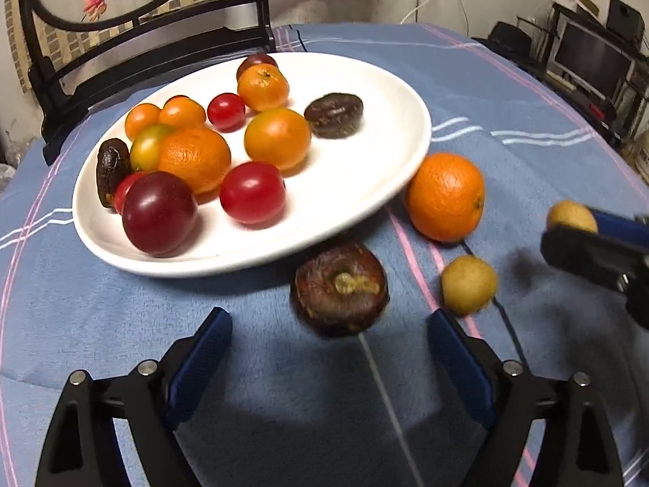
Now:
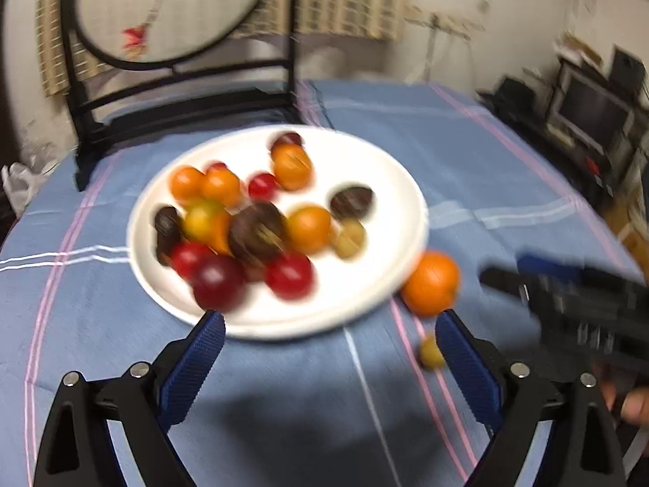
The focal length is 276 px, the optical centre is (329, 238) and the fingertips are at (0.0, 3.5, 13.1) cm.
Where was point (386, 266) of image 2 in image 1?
[382, 175]
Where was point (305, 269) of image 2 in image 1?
[268, 181]
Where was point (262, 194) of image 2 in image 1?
[226, 117]
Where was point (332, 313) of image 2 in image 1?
[308, 234]
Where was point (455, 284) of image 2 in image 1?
[479, 190]
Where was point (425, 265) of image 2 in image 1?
[437, 167]
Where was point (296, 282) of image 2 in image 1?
[258, 199]
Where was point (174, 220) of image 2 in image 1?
[116, 152]
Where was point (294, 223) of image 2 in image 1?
[254, 127]
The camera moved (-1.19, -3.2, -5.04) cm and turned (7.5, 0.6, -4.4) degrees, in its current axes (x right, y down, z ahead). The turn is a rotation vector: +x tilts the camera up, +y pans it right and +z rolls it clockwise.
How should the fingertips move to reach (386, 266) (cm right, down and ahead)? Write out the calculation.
Same point in image 1: (382, 175)
Lens distortion: small
Without the rotation = (382, 175) rotated by (-7.5, -0.6, 4.4) degrees = (381, 216)
Parallax in y = 216 - 266 = -50 px
Pixels from centre = 216 - 238 = -22 px
Depth = (focal length * move down - pixels from centre * move ahead) / parallax = (276 * (-3.2) - (-22) * (-5.04)) / (-50) = (-883.2 - 110.88) / (-50) = -994.08 / (-50) = 19.9 cm
Right of the camera = (x - centre x) * depth / focal length = (386 - 329) * 19.9 / 276 = 4.1 cm
Down from the camera = (y - centre y) * depth / focal length = (266 - 238) * 19.9 / 276 = 2.0 cm
From the fingertips = (right, down, depth) - fingertips = (4.1, 2.0, 19.9) - (0.0, 3.5, 13.1) = (4.1, -1.5, 6.8) cm
Would closing now pinch that exact spot? no
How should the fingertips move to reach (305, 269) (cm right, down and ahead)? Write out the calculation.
Same point in image 1: (268, 181)
Lens distortion: small
Without the rotation = (268, 181) rotated by (-7.5, -0.6, 4.4) degrees = (269, 213)
Parallax in y = 213 - 269 = -56 px
Pixels from centre = 213 - 238 = -25 px
Depth = (focal length * move down - pixels from centre * move ahead) / parallax = (276 * (-3.2) - (-25) * (-5.04)) / (-56) = (-883.2 - 126) / (-56) = -1009.2 / (-56) = 18.0 cm
Right of the camera = (x - centre x) * depth / focal length = (305 - 329) * 18.0 / 276 = -1.6 cm
Down from the camera = (y - centre y) * depth / focal length = (269 - 238) * 18.0 / 276 = 2.0 cm
From the fingertips = (right, down, depth) - fingertips = (-1.6, 2.0, 18.0) - (0.0, 3.5, 13.1) = (-1.6, -1.5, 4.9) cm
Would closing now pinch that exact spot? no
